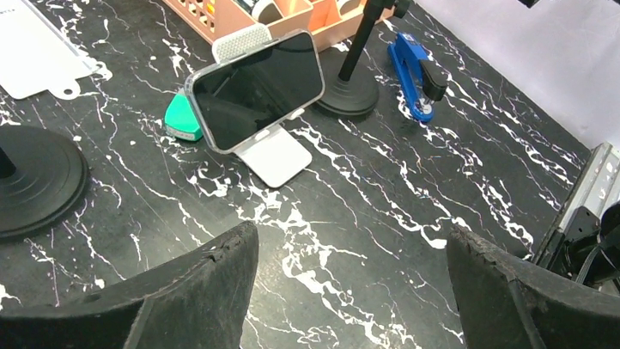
1. Suppose a hand presses on the camera-view left side of the phone and shoves it sideways; will the phone go away from the gripper or toward the gripper?
toward the gripper
2. Poking the stand near 44,167 so it moves away from the image's vertical centre line: right or left side?
right
